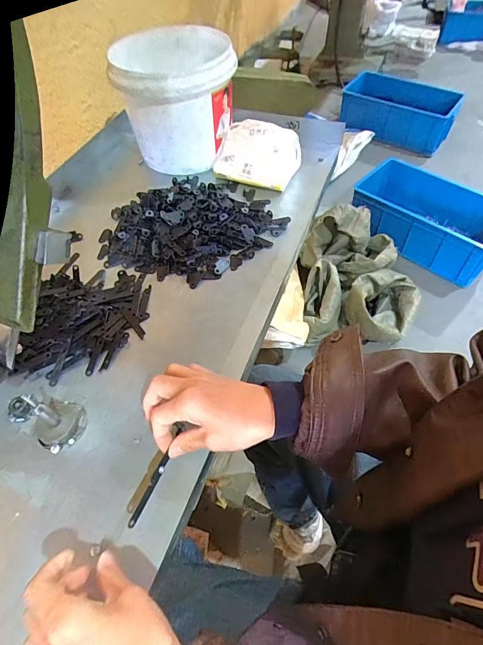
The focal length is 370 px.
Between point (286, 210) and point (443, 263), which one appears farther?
point (443, 263)

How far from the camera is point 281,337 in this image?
125.1 cm

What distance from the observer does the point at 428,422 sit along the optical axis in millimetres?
274

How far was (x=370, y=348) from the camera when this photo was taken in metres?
1.347

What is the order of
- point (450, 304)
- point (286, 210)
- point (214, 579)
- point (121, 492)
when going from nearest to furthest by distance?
point (121, 492) < point (214, 579) < point (286, 210) < point (450, 304)

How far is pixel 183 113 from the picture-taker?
1.744ft

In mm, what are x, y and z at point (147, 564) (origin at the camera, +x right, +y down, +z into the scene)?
(-78, 199, 304)

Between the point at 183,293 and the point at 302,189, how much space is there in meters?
0.273

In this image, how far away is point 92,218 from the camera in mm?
574

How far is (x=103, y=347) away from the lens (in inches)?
16.63

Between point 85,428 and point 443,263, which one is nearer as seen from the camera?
point 85,428

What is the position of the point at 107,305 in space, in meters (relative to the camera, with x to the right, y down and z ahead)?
(-0.164, -0.020, 0.452)

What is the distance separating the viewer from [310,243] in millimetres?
1424

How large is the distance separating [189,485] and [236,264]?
277 millimetres

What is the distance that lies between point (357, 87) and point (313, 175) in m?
1.860

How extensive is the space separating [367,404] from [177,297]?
265mm

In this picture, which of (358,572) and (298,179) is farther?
(298,179)

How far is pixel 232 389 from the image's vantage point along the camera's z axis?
1.038 feet

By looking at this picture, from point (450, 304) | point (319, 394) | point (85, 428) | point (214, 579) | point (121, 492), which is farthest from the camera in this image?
point (450, 304)

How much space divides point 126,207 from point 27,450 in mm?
367

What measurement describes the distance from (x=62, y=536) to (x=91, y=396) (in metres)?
0.130

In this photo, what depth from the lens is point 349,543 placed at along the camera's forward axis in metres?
0.434

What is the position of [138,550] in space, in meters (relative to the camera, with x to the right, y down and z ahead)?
(-0.087, 0.192, 0.310)
